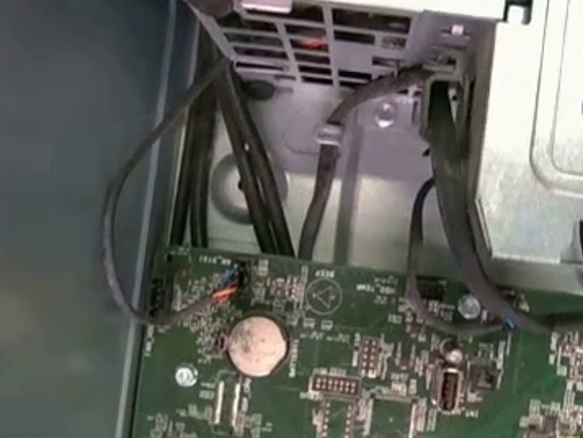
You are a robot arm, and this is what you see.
Find the depth of pixel (224, 285). Roughly is fine.
Seen from the camera, pixel (224, 285) lies at a depth of 0.21 m.
how far pixel (263, 255) from pixel (554, 30)
Roughly is fine.
The distance of pixel (263, 255) from pixel (554, 30) is about 0.12 m.
From where this photo was taken, how far away is pixel (554, 30)? Roughly is fine.
The camera depth at pixel (554, 30) is 0.14 m.
